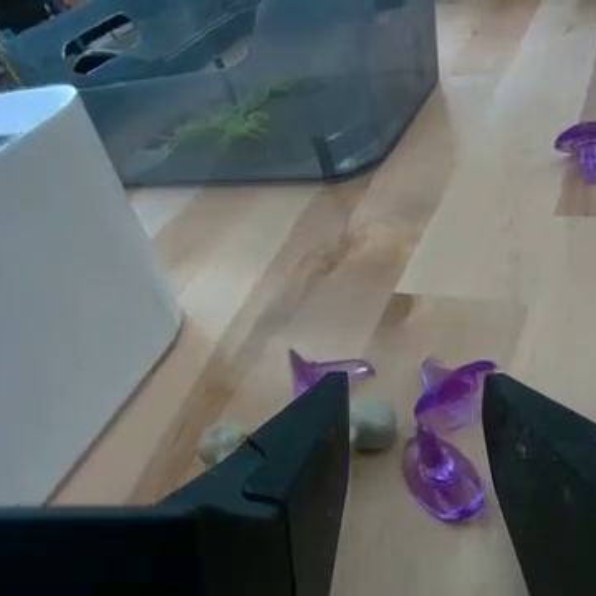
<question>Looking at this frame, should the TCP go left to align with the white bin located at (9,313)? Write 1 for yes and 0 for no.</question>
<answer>1</answer>
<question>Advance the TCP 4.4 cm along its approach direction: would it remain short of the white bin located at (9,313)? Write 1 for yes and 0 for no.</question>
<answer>0</answer>
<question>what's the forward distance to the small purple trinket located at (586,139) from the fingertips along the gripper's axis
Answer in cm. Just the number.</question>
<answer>11.0</answer>
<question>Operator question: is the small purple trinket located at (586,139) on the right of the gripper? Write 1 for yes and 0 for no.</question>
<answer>1</answer>
